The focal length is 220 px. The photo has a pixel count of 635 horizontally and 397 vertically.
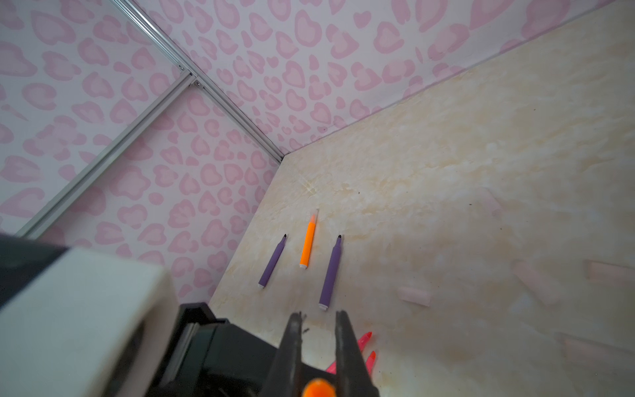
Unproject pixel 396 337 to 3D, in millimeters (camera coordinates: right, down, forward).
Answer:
(97, 155, 266)

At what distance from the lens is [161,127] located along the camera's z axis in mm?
672

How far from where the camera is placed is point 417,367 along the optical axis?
236 mm

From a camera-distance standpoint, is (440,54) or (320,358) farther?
(440,54)

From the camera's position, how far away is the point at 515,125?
0.32 metres

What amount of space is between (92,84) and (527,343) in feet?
3.09

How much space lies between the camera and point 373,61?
0.53m

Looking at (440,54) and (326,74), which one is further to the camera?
(326,74)

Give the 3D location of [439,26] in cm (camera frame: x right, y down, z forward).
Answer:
(24.6, -32.1, 44.1)

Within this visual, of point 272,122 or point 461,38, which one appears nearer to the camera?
point 461,38

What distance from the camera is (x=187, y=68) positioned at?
712 mm

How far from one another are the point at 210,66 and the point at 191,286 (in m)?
0.65

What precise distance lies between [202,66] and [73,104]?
0.34 meters

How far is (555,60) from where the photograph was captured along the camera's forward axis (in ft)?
1.08

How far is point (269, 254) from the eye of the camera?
551 millimetres

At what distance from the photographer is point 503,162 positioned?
29.6 cm

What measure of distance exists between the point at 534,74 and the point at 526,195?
211 mm
